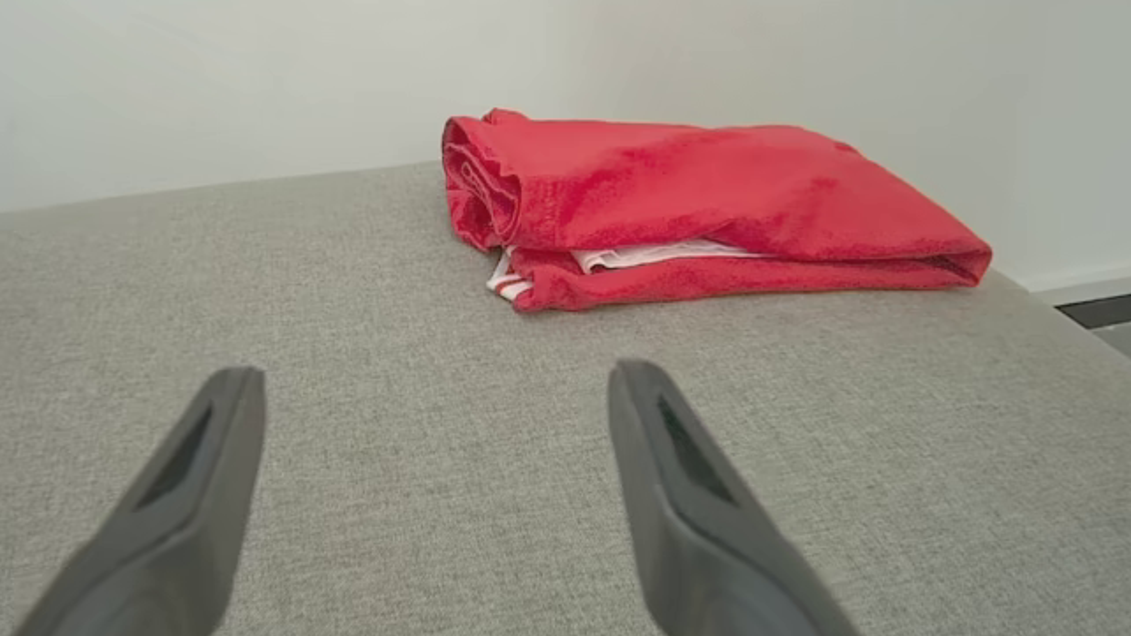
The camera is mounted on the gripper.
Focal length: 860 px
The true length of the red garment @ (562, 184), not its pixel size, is 8.2 inches.
